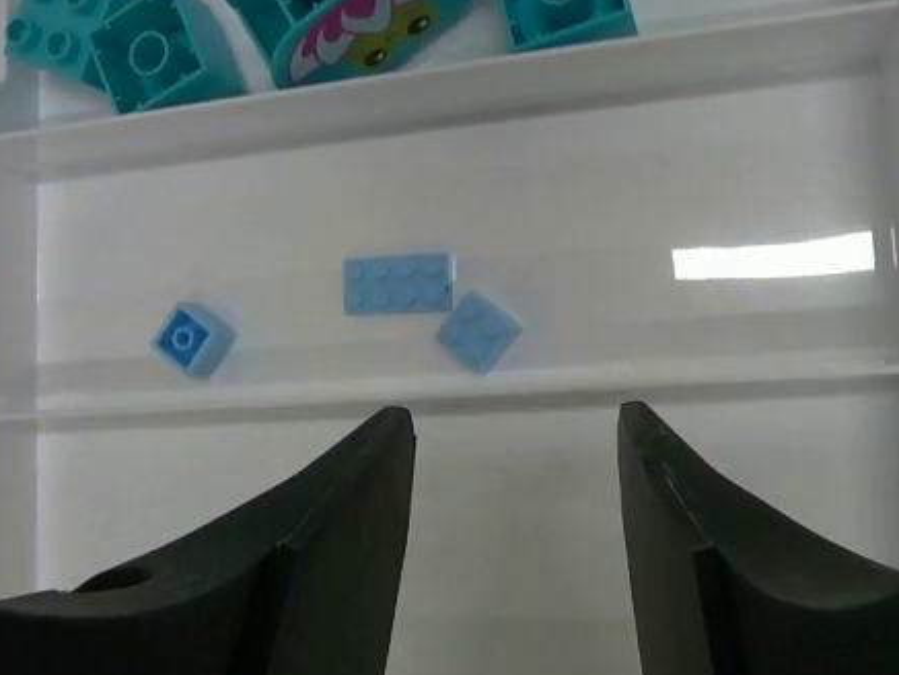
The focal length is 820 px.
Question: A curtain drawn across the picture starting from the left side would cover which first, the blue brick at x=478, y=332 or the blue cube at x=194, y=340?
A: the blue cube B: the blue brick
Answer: A

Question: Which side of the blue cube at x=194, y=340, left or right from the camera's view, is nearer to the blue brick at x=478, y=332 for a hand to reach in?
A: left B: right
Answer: B

